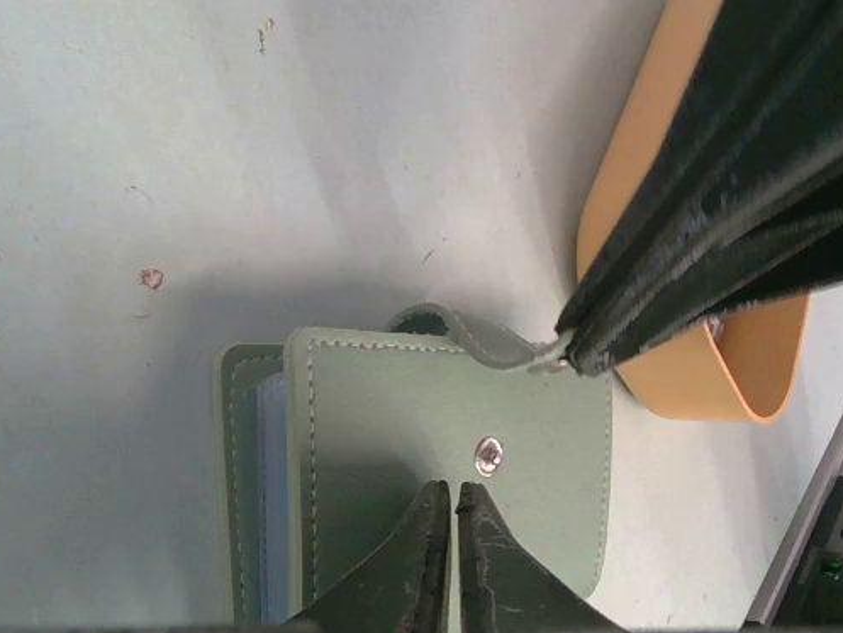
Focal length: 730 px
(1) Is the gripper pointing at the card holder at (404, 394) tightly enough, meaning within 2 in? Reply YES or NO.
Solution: YES
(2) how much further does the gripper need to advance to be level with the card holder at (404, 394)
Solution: approx. 0.4 in
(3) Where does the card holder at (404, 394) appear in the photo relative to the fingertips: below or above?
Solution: above
